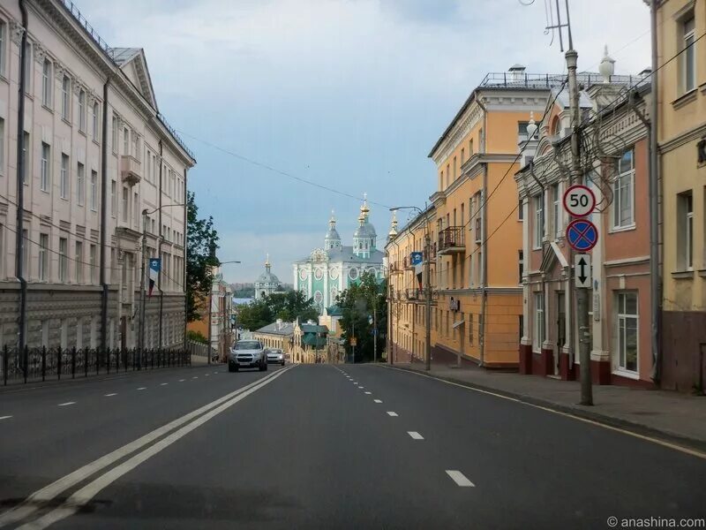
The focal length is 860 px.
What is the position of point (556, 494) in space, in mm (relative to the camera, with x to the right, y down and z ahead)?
(1876, 2112, 7977)

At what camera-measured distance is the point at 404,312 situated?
78250mm

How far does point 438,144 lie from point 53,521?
171ft

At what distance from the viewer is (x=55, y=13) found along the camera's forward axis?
114ft

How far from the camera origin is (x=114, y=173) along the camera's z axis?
47062mm

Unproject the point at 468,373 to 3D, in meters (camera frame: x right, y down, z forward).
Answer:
(5.01, 4.70, 37.62)

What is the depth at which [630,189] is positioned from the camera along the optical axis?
23266mm

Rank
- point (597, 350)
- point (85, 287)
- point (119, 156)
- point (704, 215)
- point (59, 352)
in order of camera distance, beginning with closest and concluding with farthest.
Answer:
point (704, 215) < point (597, 350) < point (59, 352) < point (85, 287) < point (119, 156)

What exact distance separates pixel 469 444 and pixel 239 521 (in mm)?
5313

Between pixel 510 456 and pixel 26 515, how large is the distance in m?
5.74

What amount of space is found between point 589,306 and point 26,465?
20181mm

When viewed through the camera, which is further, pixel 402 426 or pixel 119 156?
pixel 119 156

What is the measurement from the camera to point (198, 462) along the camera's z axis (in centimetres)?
975

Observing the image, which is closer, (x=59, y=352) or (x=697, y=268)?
(x=697, y=268)

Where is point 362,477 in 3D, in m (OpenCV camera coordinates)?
(0.09, 2.15, 8.77)

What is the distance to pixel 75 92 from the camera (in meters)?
39.4

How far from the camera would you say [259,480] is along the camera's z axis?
8609mm

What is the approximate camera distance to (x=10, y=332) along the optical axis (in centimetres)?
3102

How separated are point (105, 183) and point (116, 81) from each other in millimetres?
5858

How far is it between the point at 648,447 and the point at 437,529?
5839 mm

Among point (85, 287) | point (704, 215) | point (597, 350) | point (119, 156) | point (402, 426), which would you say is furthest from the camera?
point (119, 156)

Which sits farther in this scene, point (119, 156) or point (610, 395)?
point (119, 156)

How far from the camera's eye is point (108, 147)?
150 feet
